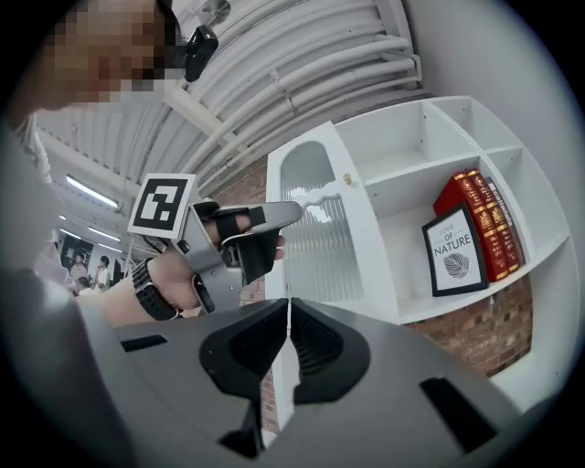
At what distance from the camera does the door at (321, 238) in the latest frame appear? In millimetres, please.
around 329 millimeters
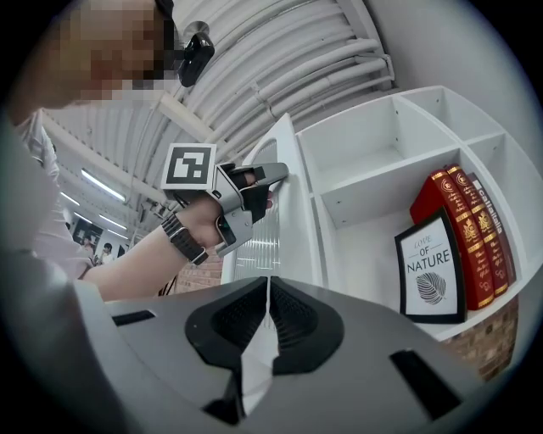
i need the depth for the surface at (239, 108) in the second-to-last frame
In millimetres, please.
around 786 millimeters
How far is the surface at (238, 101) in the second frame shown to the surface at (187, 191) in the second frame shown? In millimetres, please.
around 1463 millimeters
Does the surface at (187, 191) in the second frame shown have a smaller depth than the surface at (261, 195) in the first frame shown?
yes
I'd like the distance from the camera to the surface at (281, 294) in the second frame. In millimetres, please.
around 87 millimeters
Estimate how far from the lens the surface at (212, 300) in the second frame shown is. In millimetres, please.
around 64 millimeters
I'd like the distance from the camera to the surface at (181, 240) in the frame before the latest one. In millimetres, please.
around 99 millimeters
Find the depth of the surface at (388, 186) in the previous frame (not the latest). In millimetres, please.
around 310 millimeters
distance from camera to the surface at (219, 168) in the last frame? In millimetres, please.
around 144 millimeters
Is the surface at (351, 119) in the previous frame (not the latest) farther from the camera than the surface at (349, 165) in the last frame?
no
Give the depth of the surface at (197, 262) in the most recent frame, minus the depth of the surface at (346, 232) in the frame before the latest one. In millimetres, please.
-139 millimeters
